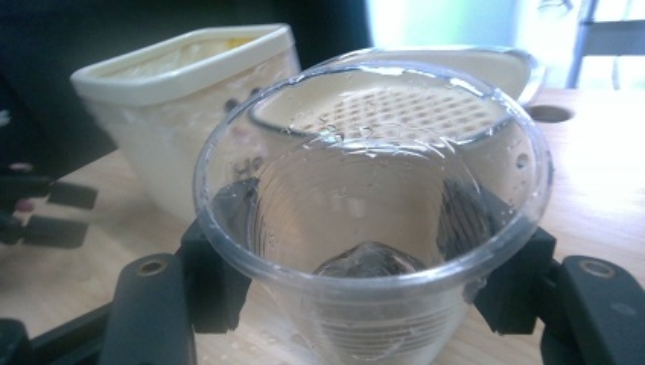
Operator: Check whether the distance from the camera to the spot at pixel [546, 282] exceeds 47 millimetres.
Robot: yep
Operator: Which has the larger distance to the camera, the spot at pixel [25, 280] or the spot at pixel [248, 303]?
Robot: spot at pixel [25, 280]
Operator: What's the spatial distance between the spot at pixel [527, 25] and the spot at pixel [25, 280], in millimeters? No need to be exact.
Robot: 2192
